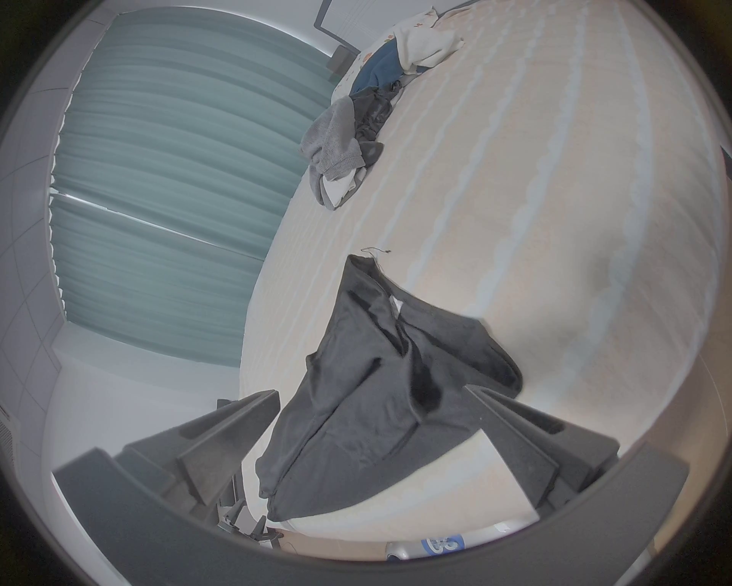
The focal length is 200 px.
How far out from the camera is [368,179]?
1.105ft

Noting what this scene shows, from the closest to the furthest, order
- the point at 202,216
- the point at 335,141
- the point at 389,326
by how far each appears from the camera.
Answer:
1. the point at 389,326
2. the point at 335,141
3. the point at 202,216

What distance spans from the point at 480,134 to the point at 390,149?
18.3 centimetres

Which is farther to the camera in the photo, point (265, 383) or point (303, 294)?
point (265, 383)

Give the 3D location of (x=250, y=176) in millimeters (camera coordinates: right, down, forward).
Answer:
(-856, -868, 1210)

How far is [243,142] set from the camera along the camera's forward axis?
3.443 ft

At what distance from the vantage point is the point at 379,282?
232mm

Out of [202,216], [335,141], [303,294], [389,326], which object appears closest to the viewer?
[389,326]

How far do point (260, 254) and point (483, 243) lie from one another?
1.795 m

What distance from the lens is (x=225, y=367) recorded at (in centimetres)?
214.7

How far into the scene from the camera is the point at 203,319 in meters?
1.698

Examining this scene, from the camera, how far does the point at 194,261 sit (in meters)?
1.369

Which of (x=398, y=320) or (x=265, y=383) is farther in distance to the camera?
(x=265, y=383)

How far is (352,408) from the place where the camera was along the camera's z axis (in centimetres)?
19.3

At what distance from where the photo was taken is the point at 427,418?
0.129 m

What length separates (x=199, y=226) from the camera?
4.089ft

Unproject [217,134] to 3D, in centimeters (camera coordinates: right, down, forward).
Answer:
(-103.4, -110.3, 93.2)

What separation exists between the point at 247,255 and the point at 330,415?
5.640 feet

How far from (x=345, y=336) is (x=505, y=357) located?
0.542ft

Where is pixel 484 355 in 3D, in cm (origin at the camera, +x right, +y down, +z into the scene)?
(7.7, 4.0, 11.4)

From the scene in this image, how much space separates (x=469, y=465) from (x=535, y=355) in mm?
88

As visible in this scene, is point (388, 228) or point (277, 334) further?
point (277, 334)

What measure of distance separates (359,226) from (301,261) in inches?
10.59
